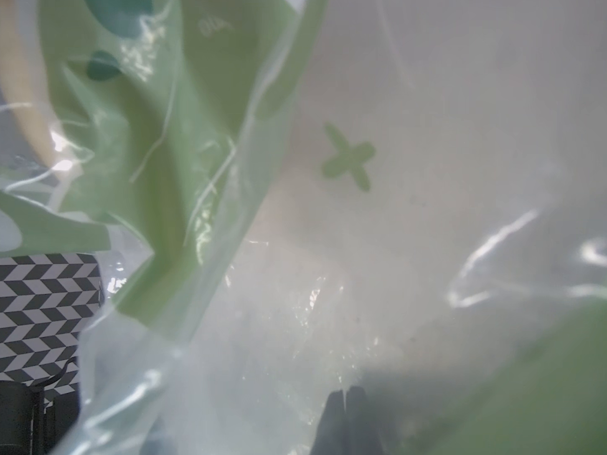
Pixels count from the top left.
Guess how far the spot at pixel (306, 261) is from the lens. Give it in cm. 8.9 centimeters
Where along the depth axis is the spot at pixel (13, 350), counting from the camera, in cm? 54.7 centimeters
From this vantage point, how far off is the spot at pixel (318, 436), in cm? 6.8 centimeters
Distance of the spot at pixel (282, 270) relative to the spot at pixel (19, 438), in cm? 35.3 centimeters
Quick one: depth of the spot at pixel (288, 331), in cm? 9.8 centimeters
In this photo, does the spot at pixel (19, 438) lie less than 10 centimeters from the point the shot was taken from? no
